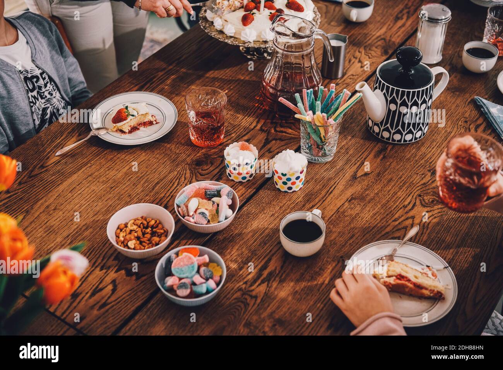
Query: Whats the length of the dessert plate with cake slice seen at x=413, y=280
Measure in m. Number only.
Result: 0.2
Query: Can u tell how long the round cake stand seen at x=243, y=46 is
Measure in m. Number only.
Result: 0.3
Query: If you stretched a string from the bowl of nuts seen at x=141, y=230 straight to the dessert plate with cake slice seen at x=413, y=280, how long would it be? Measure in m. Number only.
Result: 0.5
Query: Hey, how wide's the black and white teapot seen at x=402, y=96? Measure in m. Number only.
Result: 0.2
